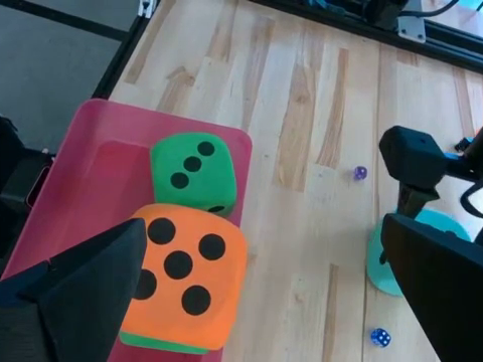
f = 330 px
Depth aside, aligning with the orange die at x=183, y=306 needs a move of 0.043 m to the left and 0.078 m down.
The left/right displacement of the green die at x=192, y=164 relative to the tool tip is 0.057 m to the left.
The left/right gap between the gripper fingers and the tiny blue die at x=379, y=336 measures 0.138 m to the right.
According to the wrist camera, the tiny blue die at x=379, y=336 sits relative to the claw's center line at 0.224 m down.
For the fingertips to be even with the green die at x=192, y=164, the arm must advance 0.203 m.
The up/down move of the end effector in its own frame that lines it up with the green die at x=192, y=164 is 0.041 m down.
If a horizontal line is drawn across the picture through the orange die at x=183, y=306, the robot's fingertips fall above it.
